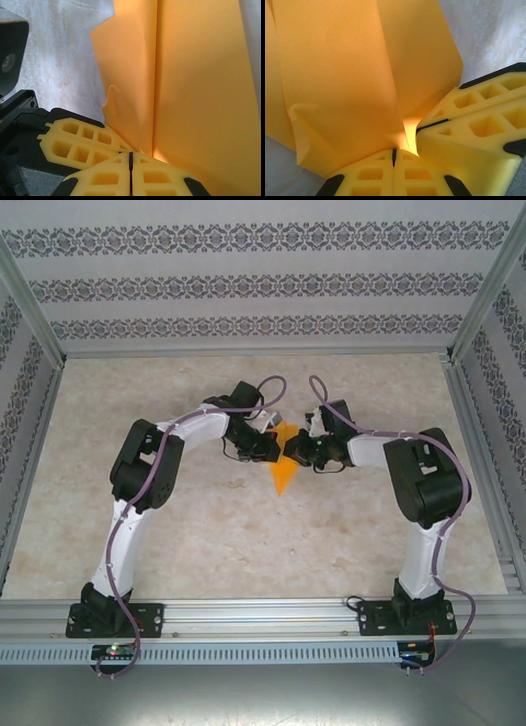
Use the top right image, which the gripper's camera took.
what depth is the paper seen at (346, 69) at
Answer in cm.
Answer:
6.4cm
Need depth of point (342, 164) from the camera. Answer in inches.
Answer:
2.8in
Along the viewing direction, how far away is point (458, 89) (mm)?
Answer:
90mm
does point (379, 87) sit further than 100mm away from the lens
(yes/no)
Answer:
no
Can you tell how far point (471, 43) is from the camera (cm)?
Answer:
12.5cm
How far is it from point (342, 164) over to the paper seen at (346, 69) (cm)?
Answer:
4.2cm
